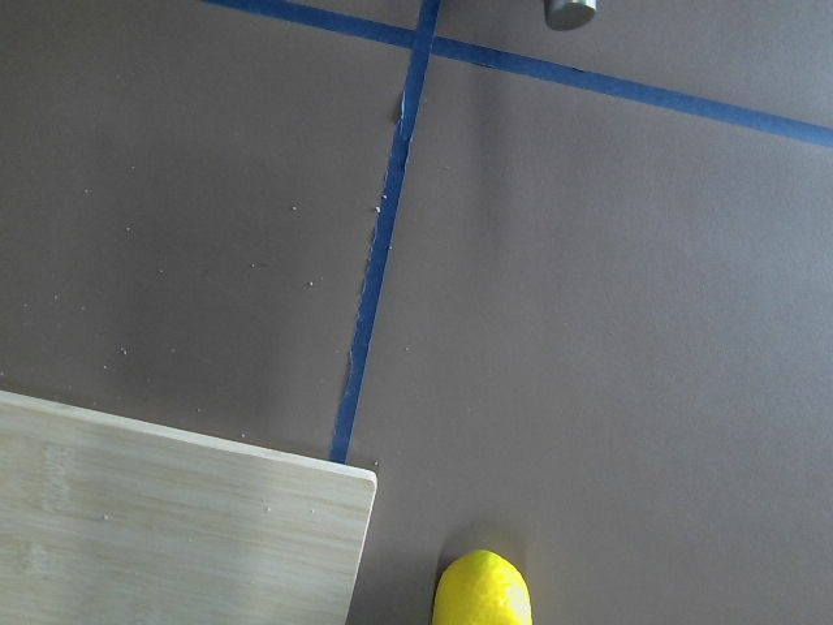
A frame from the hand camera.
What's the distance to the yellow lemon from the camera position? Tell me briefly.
32.6 cm from the camera.
